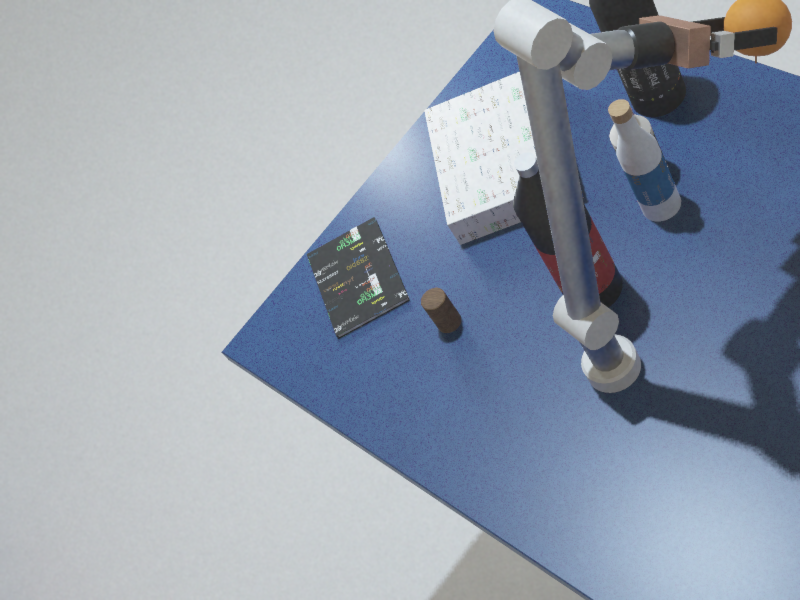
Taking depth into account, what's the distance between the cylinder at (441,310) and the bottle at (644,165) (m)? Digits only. 0.37
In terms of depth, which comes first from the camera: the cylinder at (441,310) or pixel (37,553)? cylinder at (441,310)
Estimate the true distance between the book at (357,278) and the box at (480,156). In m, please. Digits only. 0.28
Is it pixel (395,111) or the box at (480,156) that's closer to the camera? box at (480,156)
